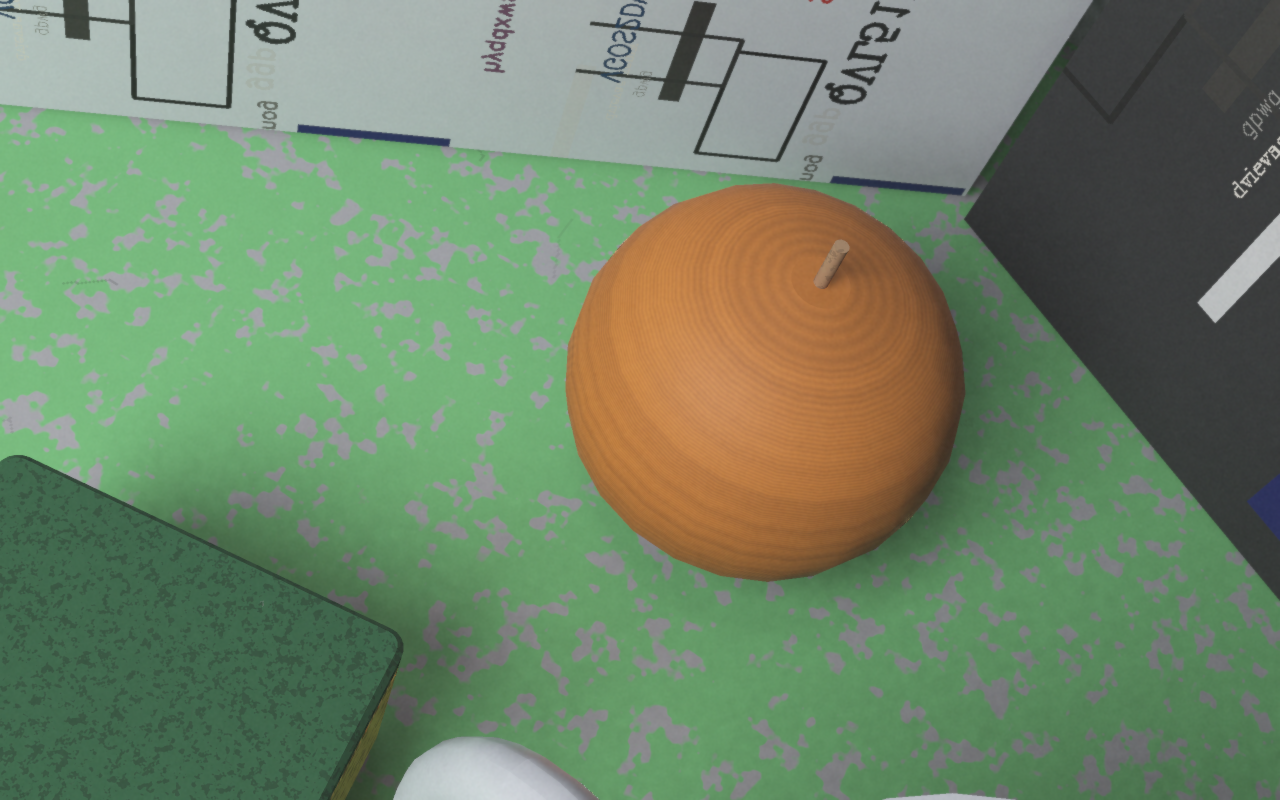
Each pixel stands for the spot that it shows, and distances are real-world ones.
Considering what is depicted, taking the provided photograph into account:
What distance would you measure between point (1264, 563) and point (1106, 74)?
0.333 feet

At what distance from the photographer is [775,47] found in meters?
0.33

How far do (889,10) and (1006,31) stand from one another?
0.02 m

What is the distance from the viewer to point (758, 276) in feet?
0.91

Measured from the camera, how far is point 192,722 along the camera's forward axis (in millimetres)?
244

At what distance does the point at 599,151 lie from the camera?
1.172 ft

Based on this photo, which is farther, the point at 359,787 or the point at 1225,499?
the point at 1225,499

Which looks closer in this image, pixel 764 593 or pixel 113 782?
pixel 113 782

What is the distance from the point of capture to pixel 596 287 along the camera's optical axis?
295 mm

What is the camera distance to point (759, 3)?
0.32 meters

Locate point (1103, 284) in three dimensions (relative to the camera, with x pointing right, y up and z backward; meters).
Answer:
(0.093, 0.023, -0.348)

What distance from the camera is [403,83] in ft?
1.10

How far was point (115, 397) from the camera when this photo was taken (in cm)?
30.9

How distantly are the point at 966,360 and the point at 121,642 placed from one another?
0.18 metres

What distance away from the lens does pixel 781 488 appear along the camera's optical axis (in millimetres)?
275

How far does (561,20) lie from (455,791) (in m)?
0.17

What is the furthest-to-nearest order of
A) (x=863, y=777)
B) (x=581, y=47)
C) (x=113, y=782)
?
(x=581, y=47) > (x=863, y=777) > (x=113, y=782)

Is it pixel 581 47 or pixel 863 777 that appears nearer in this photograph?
pixel 863 777

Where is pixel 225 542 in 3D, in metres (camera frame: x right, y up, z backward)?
(-0.071, -0.025, -0.301)

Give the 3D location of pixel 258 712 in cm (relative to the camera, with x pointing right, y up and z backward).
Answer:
(-5.4, -4.4, -24.7)

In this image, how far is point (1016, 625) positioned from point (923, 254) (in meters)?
0.08

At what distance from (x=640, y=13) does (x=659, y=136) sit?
0.04 meters

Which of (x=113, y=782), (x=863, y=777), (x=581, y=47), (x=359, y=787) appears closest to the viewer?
(x=113, y=782)
